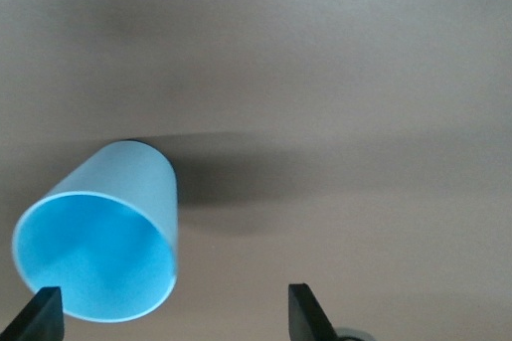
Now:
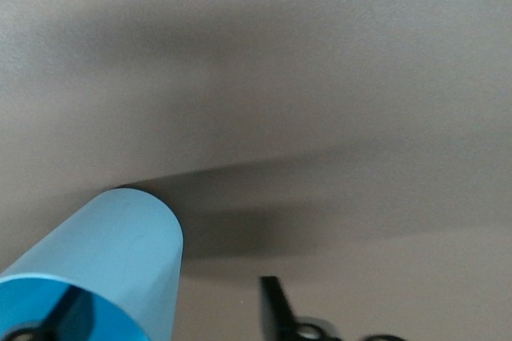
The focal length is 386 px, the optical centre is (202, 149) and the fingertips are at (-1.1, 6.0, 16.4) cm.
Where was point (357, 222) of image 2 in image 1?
[313, 186]
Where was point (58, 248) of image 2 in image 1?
[96, 176]
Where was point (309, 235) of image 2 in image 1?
[276, 194]
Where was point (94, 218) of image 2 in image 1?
[115, 160]
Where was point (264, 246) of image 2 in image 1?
[240, 201]
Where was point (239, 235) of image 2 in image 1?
[220, 189]
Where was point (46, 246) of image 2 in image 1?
[83, 174]
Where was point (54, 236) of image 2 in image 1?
[86, 169]
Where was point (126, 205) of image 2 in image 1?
[140, 153]
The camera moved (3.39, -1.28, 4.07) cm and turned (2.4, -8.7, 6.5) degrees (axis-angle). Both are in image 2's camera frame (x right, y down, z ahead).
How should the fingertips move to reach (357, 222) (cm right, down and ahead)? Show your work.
Match in image 1: (313, 186)
Lens distortion: small
Corrected for the turn = (313, 186) rotated by (-2.4, 8.7, -6.5) degrees = (385, 188)
Parallax in y = 188 - 222 = -34 px
Pixels from centre = 188 - 149 = 39 px
Depth = (focal length * move down - pixels from centre * move ahead) / parallax = (386 * (-1.28) - 39 * 4.07) / (-34) = (-494.08 - 158.73) / (-34) = -652.81 / (-34) = 19.2 cm
Right of the camera = (x - centre x) * depth / focal length = (357 - 202) * 19.2 / 386 = 7.7 cm
Down from the camera = (y - centre y) * depth / focal length = (222 - 149) * 19.2 / 386 = 3.6 cm
Offset = (right, down, depth) - fingertips = (7.7, 3.6, 19.2) - (-1.1, 6.0, 16.4) = (8.8, -2.4, 2.8) cm
Between the fingers? no
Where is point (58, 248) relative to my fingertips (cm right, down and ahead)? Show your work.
Match in image 1: (96, 176)
Lens distortion: small
Corrected for the turn = (96, 176) rotated by (-2.4, 8.7, -6.5) degrees = (161, 200)
Parallax in x = 161 - 58 = 103 px
Pixels from centre = 161 - 202 = -41 px
Depth = (focal length * move right - pixels from centre * move ahead) / parallax = (386 * 3.39 - (-41) * 4.07) / 103 = (1308.54 - (-166.87)) / 103 = 1475.41 / 103 = 14.3 cm
Right of the camera = (x - centre x) * depth / focal length = (58 - 202) * 14.3 / 386 = -5.3 cm
Down from the camera = (y - centre y) * depth / focal length = (248 - 149) * 14.3 / 386 = 3.7 cm
Offset = (right, down, depth) - fingertips = (-5.3, 3.7, 14.3) - (-1.1, 6.0, 16.4) = (-4.2, -2.3, -2.1) cm
Between the fingers? no
